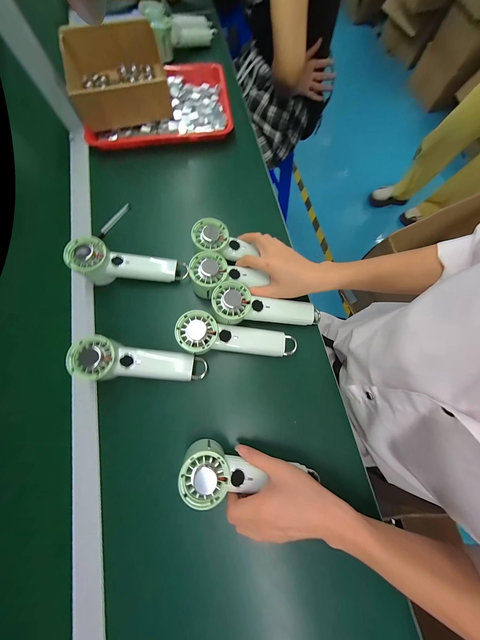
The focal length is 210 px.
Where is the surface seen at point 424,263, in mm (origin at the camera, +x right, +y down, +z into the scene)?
(277, -84, 316)

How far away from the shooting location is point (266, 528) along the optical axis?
25.7 centimetres

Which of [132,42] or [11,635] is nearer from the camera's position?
[132,42]

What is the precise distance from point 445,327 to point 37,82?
2.651 feet

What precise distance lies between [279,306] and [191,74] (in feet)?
2.23

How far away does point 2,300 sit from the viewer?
39.5 centimetres

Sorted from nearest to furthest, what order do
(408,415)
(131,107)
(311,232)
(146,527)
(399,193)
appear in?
(408,415), (146,527), (131,107), (399,193), (311,232)

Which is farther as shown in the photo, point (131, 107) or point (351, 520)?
point (131, 107)

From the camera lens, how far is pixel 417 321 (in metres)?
0.23

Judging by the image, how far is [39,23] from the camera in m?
0.90

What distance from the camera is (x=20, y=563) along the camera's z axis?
2.133ft

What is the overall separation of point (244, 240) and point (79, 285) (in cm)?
30.8

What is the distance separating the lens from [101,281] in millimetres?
387

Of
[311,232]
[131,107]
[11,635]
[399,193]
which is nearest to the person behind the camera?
[131,107]

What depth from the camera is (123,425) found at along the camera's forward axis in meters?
0.40

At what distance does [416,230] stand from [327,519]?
104.5 cm

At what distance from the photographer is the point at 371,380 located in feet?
0.91

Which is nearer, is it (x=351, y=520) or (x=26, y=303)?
(x=351, y=520)

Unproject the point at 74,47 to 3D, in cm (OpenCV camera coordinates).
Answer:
(-36.2, -59.7, 46.2)

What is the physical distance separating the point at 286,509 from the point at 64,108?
33.59 inches

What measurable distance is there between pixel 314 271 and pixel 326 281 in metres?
0.03

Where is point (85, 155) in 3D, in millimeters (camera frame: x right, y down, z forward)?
(-334, -355, 456)

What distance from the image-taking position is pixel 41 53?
1.328 ft
